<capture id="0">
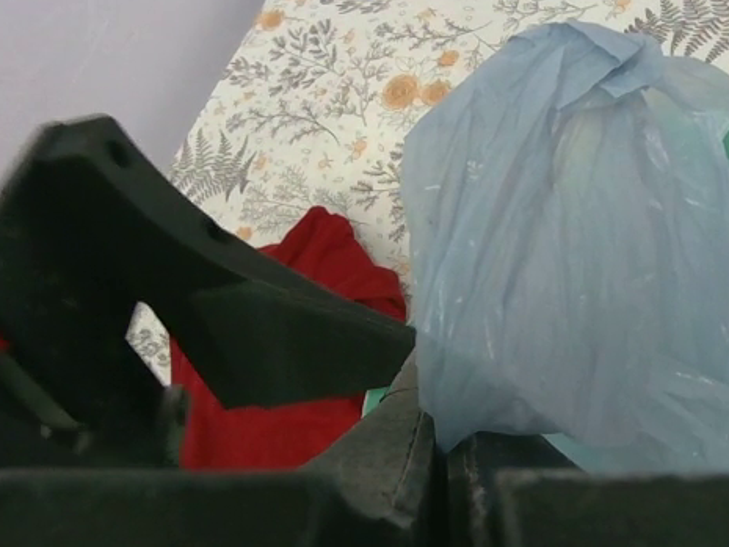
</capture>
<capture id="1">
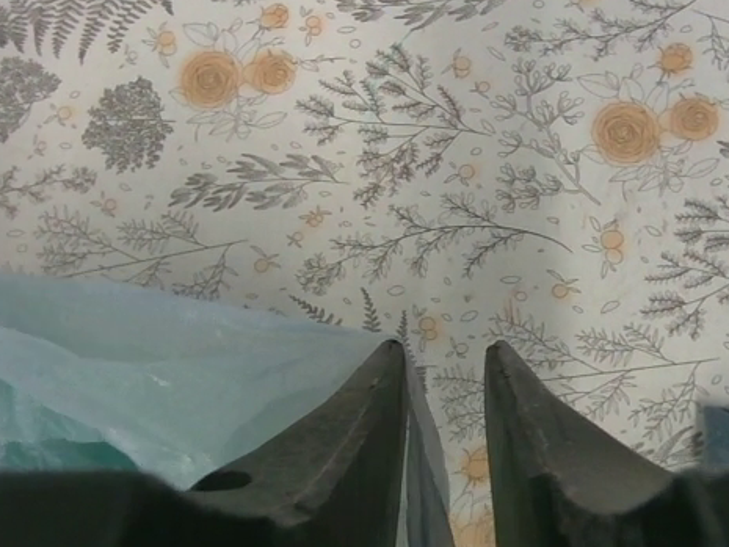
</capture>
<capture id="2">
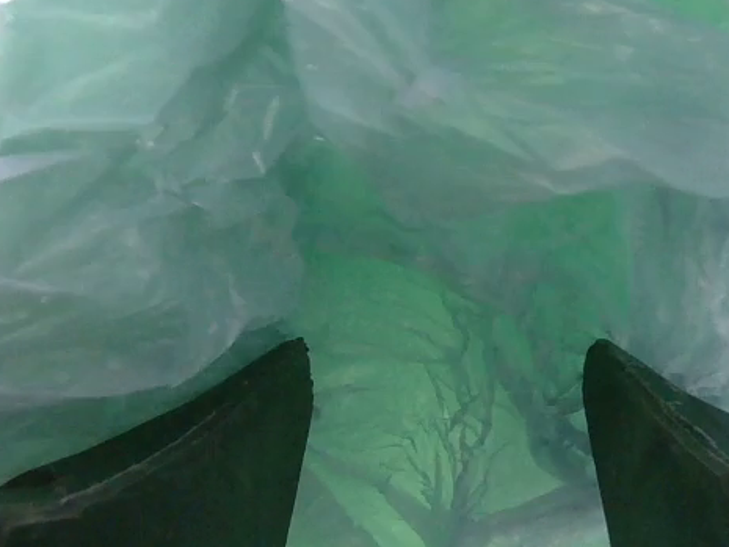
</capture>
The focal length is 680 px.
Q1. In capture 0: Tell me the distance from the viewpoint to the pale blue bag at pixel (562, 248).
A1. 0.096 m

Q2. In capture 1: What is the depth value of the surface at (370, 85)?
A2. 0.422 m

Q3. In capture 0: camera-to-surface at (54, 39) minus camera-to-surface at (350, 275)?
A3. 0.120 m

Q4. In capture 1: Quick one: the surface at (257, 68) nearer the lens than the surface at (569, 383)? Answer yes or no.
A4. No

